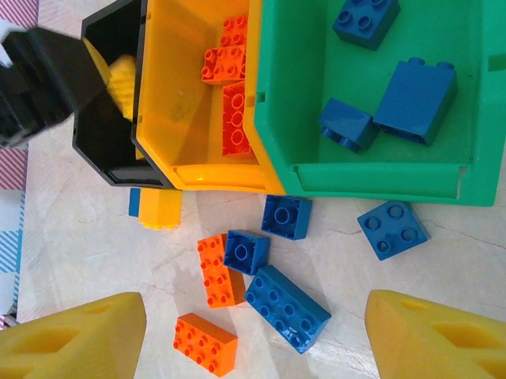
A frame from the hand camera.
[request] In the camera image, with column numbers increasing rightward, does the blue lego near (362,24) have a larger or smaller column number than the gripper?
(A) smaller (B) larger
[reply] (B)
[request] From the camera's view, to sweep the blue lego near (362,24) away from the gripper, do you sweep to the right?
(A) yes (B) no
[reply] (A)
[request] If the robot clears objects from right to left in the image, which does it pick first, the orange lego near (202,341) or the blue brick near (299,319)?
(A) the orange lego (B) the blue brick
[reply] (B)
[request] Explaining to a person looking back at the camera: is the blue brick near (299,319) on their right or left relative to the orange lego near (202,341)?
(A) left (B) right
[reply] (A)
